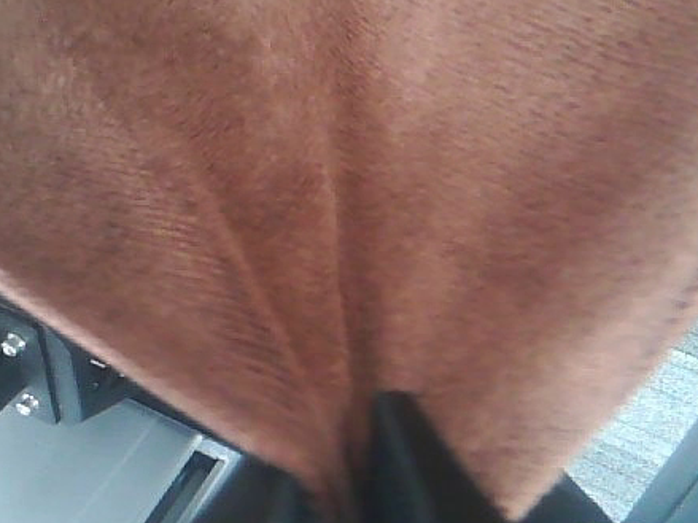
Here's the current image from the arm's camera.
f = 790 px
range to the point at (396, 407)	110 mm
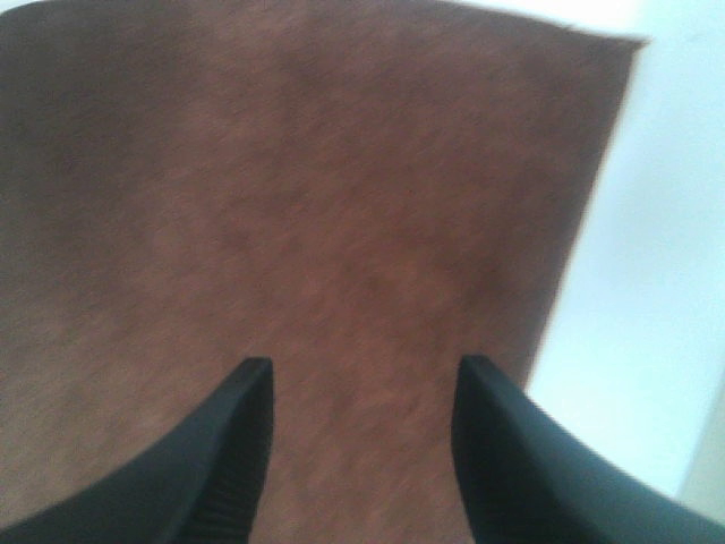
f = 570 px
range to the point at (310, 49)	286 mm
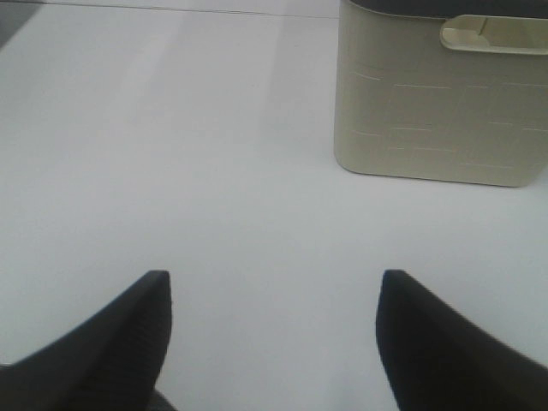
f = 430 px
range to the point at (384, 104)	379 mm
